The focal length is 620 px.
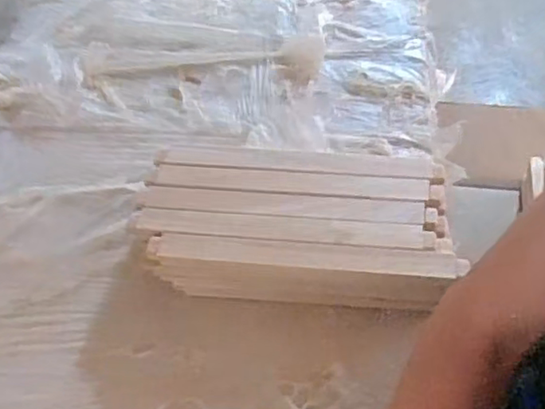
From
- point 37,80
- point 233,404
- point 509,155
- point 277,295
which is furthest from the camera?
point 509,155

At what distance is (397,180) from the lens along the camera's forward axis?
681mm

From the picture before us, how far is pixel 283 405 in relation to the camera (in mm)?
620

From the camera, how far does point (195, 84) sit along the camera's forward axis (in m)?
0.92

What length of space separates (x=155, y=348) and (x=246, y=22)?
53.4cm

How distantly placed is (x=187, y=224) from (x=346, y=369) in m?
0.23

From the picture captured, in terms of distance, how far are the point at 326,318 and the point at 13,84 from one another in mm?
599

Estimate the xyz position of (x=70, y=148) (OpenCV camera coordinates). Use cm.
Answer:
(-27.4, -7.6, 86.4)

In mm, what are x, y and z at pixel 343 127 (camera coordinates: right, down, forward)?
(96, -104, 831)

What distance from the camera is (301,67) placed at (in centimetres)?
89.9

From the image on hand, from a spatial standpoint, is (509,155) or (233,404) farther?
(509,155)

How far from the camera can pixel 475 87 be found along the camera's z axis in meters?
1.98

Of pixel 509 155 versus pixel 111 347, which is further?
pixel 509 155

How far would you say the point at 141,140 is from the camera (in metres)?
0.85

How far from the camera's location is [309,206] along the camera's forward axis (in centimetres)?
66.8

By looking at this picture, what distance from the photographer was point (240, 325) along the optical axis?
68.0 centimetres

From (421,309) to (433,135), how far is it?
271 millimetres

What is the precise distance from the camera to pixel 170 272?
2.191 ft

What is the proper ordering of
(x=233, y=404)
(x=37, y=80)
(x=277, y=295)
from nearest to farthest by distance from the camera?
(x=233, y=404), (x=277, y=295), (x=37, y=80)

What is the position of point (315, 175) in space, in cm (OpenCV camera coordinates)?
(4.9, -3.3, 69.1)

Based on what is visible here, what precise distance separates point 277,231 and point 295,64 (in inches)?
13.48

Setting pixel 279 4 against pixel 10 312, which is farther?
pixel 279 4

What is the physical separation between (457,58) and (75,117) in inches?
57.14
